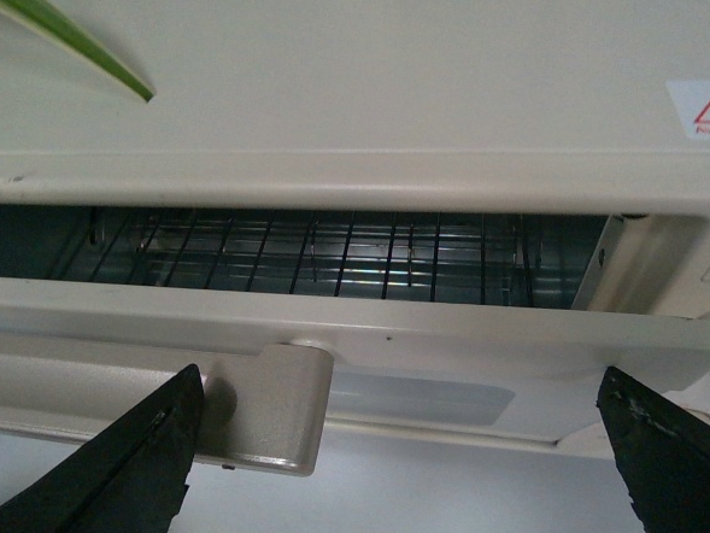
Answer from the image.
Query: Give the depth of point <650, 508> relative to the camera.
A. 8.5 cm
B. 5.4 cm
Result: A
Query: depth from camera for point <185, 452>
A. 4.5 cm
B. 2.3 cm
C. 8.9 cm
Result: C
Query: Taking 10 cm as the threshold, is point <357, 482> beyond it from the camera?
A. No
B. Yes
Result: B
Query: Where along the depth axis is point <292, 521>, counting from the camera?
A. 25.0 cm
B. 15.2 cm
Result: A
